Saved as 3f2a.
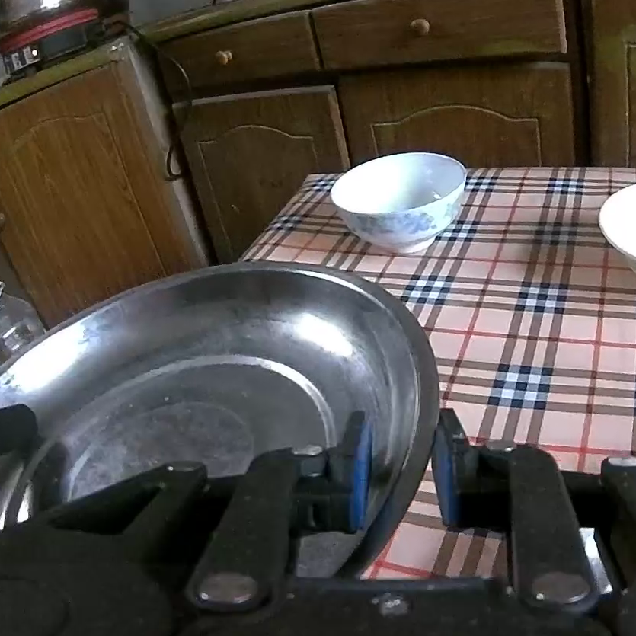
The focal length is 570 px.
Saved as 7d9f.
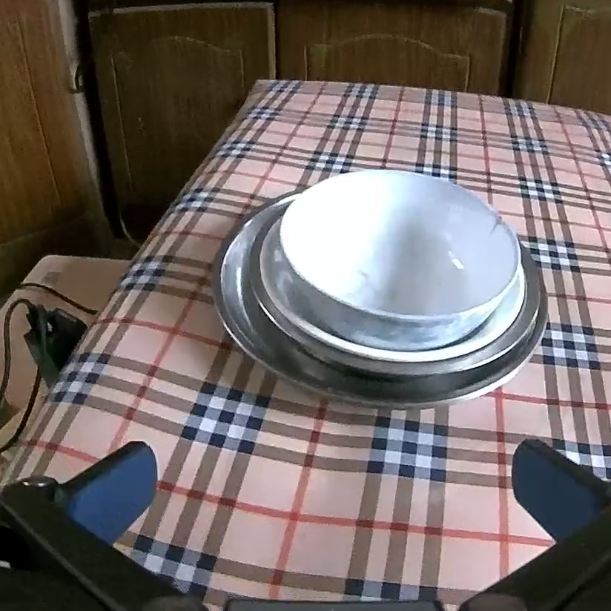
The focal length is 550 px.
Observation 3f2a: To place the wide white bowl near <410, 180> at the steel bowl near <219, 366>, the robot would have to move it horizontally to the left in the image.
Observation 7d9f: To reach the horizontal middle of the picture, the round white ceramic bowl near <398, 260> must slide left.
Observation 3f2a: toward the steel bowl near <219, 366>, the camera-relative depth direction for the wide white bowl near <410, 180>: closer
